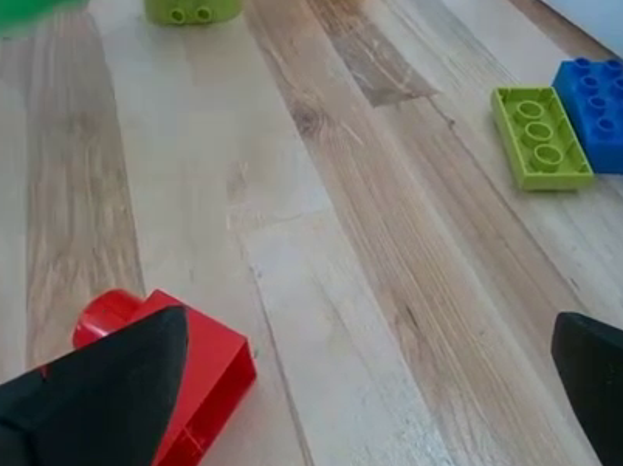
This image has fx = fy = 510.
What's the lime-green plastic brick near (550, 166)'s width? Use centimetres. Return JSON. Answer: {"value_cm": 3.4}
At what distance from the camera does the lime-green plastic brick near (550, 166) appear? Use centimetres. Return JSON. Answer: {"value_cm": 23.2}
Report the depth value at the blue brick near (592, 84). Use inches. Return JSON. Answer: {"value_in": 10.1}
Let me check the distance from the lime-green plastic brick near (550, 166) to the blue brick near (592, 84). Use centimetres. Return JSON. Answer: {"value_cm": 6.1}
